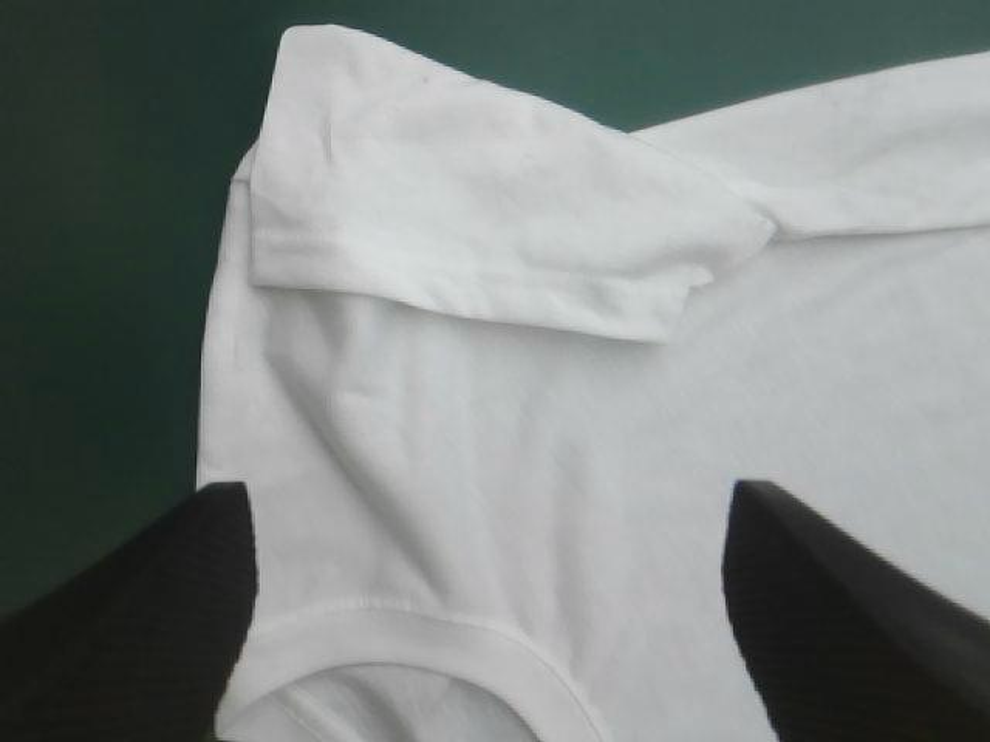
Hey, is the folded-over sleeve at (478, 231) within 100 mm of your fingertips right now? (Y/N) N.
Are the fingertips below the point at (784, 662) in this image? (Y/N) N.
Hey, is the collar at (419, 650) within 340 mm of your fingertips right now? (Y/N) Y.
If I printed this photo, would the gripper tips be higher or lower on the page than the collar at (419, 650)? Higher.
